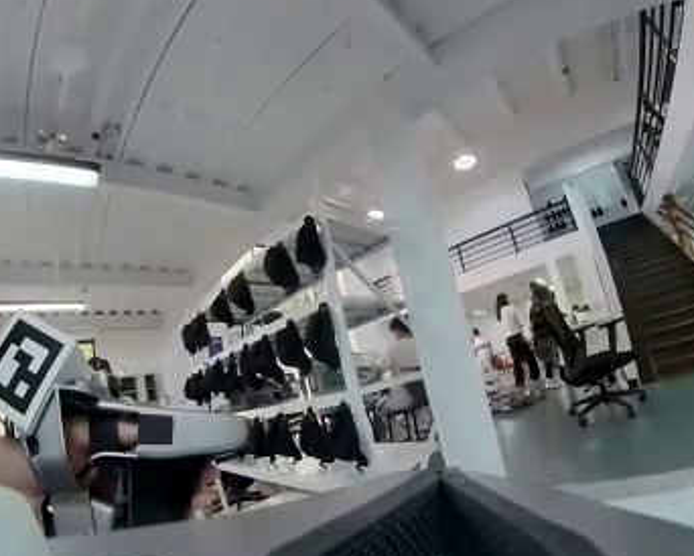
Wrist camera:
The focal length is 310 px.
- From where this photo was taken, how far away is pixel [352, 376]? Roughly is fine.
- roughly 1.2 m
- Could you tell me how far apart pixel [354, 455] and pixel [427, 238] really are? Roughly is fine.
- roughly 1.1 m
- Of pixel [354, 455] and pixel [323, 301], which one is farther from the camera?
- pixel [323, 301]
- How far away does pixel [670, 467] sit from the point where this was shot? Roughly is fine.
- roughly 0.7 m
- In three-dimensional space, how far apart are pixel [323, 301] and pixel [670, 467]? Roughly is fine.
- roughly 1.8 m
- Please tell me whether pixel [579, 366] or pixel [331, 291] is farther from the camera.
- pixel [579, 366]
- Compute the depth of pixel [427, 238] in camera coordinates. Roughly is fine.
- roughly 1.7 m
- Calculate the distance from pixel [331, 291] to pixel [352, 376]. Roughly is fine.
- roughly 0.4 m
